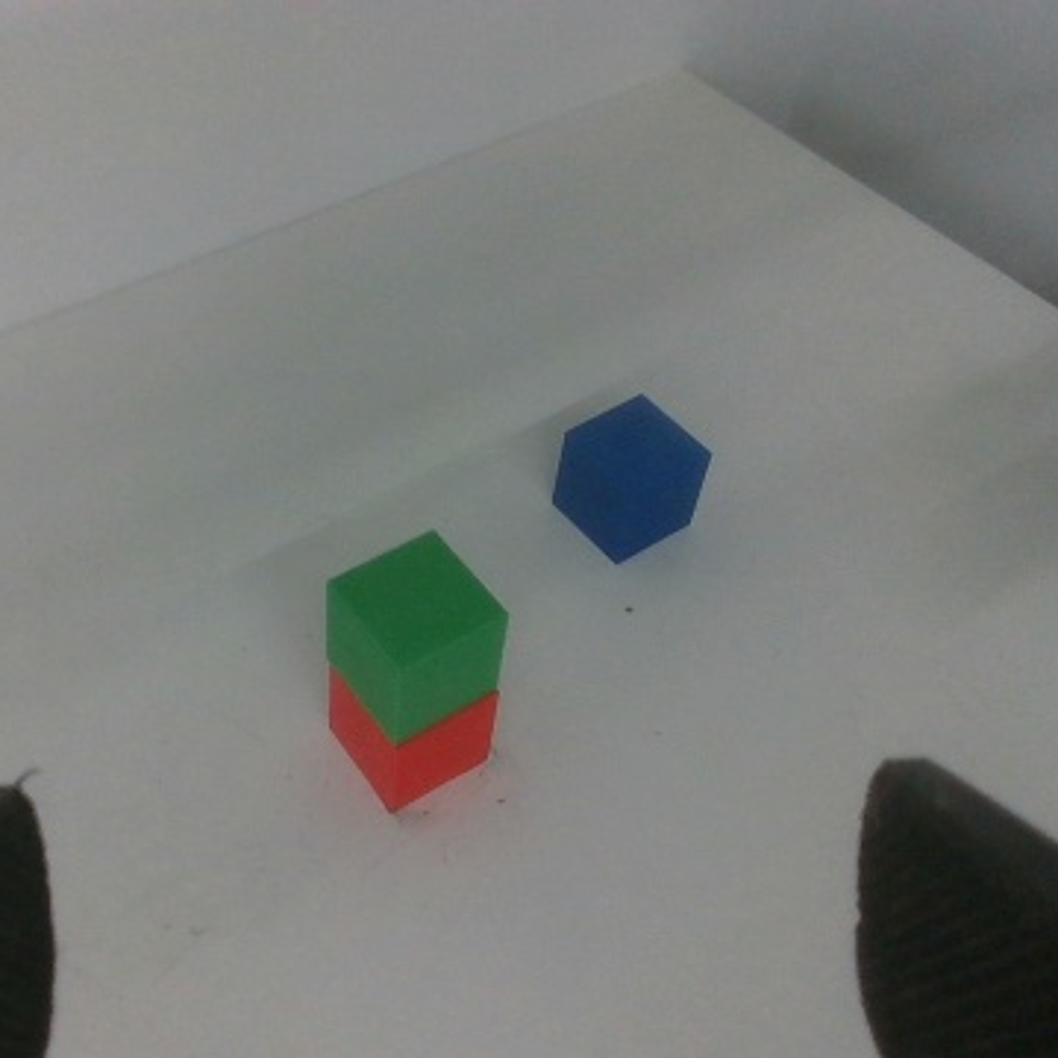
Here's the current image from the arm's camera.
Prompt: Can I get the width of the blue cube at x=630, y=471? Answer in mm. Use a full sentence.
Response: To fit around the blue cube at x=630, y=471, the fingers should spread 72 mm.

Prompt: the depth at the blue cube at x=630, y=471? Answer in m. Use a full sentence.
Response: The blue cube at x=630, y=471 appears at a camera distance of 0.608 m.

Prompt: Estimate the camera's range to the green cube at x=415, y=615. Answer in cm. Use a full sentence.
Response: Along the camera's viewing axis, the green cube at x=415, y=615 is 48.8 cm out.

